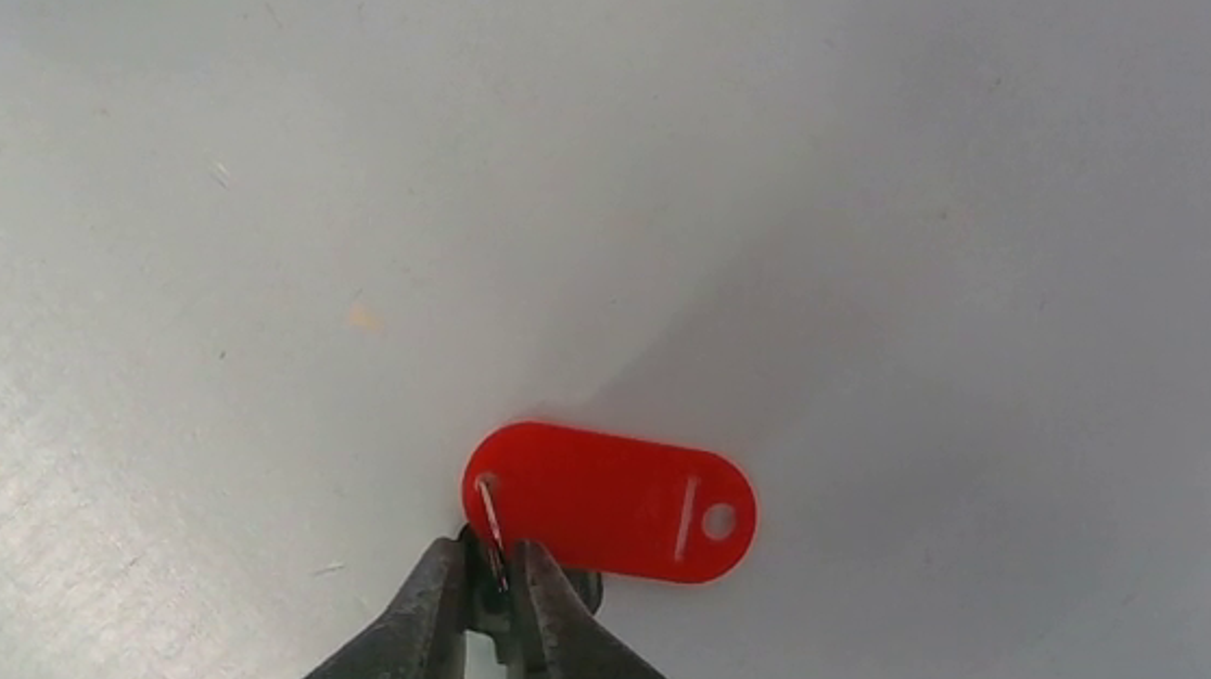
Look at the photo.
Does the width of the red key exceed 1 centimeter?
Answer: Yes
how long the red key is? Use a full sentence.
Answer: Measured along its longest side, the red key is about 4.8 centimeters.
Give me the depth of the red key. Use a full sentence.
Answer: From where the picture was taken, the red key is about 14.8 centimeters away.
